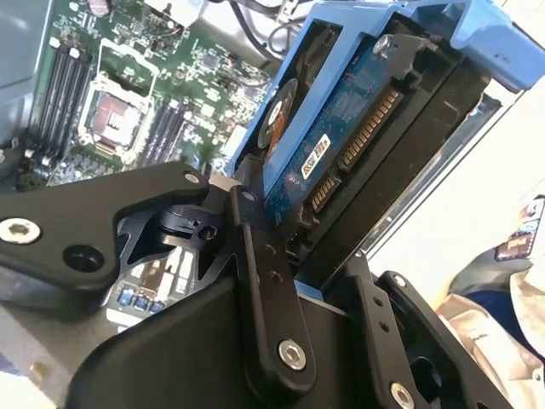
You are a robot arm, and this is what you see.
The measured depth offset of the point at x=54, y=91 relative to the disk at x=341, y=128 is 30 cm.
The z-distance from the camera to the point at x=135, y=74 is 40 cm.
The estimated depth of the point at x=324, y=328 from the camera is 9 cm.
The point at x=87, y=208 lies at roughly 8 cm from the camera.
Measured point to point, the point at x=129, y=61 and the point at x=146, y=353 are 41 cm apart.
